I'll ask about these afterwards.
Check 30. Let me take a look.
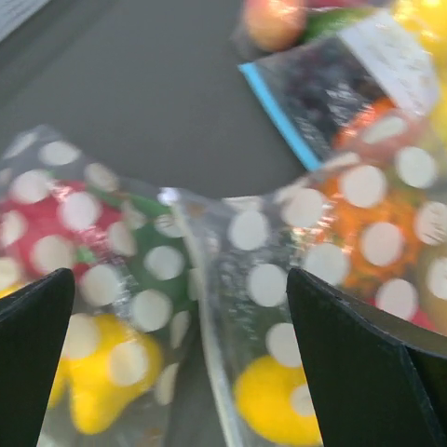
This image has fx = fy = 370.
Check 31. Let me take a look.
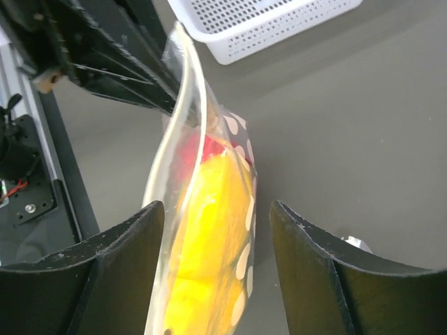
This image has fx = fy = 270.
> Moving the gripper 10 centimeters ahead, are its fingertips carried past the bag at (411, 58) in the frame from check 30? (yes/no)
No.
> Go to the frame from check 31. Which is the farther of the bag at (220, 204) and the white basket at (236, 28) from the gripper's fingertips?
The white basket.
